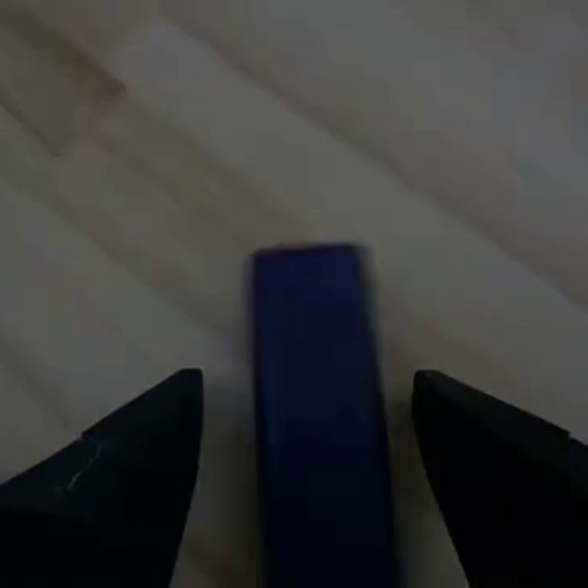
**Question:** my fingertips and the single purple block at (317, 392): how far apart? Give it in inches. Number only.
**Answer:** 0.4

